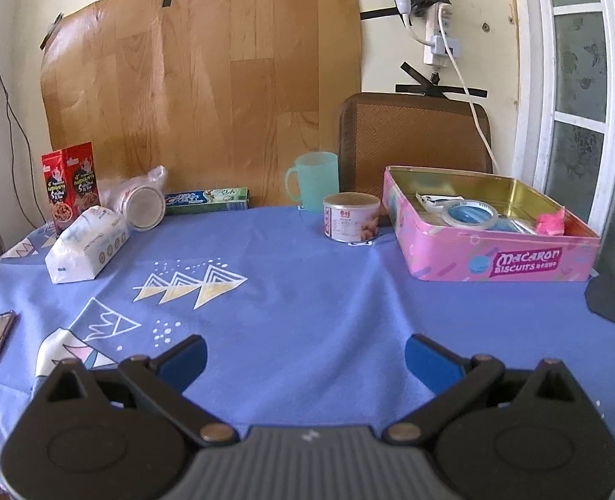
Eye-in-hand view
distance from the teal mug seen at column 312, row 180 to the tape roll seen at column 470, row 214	11 inches
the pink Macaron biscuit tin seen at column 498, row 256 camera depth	13 inches
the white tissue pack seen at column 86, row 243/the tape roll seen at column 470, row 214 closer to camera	The white tissue pack
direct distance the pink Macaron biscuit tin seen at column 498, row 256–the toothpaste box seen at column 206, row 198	21 inches
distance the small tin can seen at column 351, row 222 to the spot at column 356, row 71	14 inches
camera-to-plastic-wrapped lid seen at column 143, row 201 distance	21 inches
